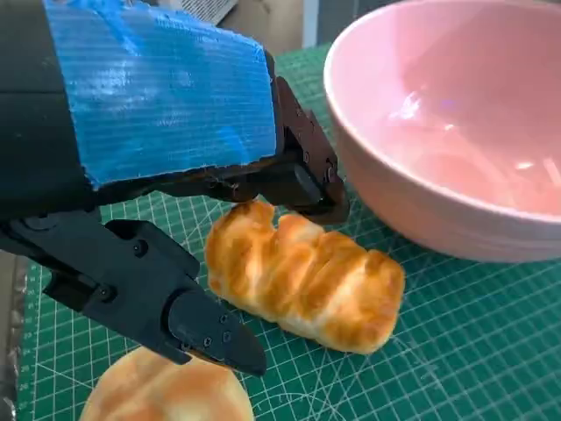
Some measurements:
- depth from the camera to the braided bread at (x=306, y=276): 7.0 inches
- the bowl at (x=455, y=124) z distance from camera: 10.8 inches
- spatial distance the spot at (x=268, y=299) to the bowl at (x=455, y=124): 8.3 inches
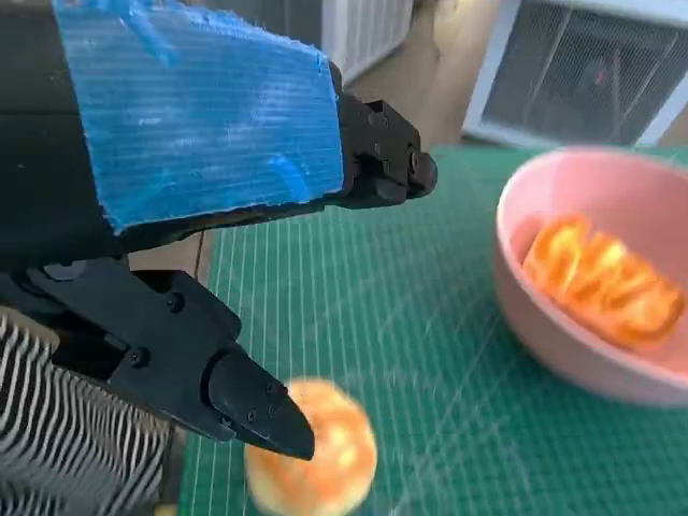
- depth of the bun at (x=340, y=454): 7.9 inches
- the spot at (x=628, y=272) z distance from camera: 10.5 inches
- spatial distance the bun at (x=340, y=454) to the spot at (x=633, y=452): 7.3 inches
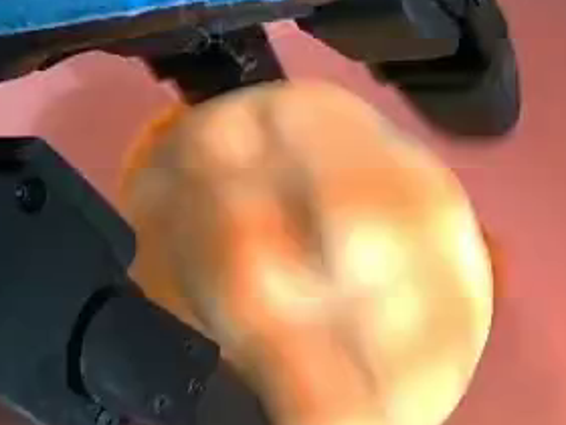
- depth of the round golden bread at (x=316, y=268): 5.4 inches
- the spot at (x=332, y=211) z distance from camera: 5.4 inches
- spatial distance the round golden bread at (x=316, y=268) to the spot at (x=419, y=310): 0.8 inches
